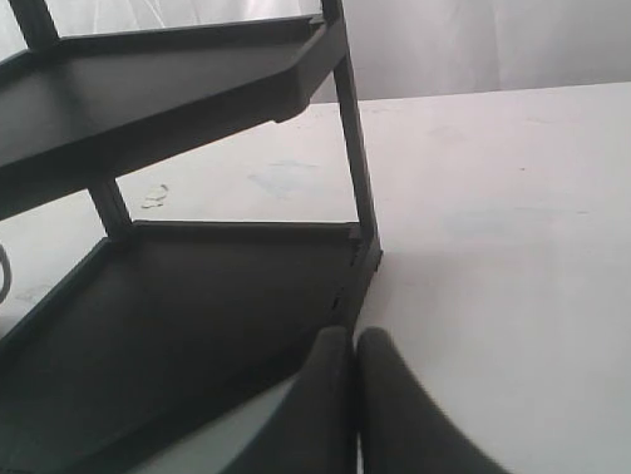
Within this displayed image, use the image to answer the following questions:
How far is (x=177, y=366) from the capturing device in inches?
14.88

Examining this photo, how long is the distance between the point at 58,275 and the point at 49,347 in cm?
10.2

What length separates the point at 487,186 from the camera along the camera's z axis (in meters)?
0.490

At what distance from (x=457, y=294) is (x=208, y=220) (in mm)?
237

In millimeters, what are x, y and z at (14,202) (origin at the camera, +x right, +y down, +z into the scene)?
(-128, -15, 271)

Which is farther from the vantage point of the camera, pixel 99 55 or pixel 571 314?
pixel 99 55

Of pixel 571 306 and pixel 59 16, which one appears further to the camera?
pixel 59 16

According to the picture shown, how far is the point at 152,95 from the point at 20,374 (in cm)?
20.6

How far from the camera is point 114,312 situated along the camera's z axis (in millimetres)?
437

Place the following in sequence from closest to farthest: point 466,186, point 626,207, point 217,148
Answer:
point 626,207, point 466,186, point 217,148

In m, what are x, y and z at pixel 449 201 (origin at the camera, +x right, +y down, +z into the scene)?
(0.106, -0.028, 0.483)

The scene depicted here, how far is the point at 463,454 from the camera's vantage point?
74 millimetres

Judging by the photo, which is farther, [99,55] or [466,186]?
[466,186]

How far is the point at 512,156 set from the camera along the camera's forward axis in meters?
0.526

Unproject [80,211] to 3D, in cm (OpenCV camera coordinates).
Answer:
(-22.2, -2.5, 59.8)

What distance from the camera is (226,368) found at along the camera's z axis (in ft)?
1.204

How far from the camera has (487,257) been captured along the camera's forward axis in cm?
41.3

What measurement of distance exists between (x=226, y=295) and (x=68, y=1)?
62.4 centimetres

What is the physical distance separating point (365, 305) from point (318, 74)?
156mm

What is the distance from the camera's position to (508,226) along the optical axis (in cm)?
43.9

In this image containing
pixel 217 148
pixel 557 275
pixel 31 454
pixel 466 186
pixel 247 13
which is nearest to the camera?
pixel 31 454

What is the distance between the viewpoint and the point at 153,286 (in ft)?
1.489

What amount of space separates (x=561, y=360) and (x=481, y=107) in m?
0.359
